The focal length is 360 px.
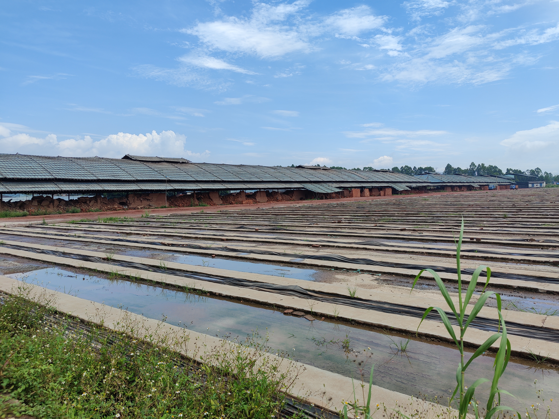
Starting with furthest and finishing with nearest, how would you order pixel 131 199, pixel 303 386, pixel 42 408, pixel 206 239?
1. pixel 131 199
2. pixel 206 239
3. pixel 303 386
4. pixel 42 408

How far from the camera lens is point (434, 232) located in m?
11.0

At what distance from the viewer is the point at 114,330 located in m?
3.81

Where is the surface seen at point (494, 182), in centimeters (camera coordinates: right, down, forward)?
(3899, -496, 6588)

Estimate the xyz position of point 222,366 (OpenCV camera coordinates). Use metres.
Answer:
(-0.47, 1.29, 2.97)

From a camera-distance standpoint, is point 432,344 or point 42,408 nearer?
point 42,408

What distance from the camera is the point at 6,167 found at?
24234 millimetres

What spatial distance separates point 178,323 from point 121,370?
144cm

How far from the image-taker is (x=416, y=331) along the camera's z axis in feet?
12.5

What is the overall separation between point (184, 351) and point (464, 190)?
205ft

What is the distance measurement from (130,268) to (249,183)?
27559 millimetres

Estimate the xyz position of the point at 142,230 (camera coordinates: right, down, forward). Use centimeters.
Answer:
(-525, 82, 1388)

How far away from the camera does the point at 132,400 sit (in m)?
2.74

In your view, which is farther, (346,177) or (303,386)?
(346,177)

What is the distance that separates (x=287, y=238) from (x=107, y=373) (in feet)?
25.8

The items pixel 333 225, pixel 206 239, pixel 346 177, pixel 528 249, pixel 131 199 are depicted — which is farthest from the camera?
pixel 346 177

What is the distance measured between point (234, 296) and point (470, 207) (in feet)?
61.5

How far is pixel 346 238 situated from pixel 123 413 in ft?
28.6

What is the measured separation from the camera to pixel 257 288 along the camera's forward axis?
5.72m

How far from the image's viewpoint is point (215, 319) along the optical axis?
15.0 feet

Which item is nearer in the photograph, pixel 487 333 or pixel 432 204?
pixel 487 333

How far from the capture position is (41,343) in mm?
3191

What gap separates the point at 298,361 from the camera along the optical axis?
11.1ft
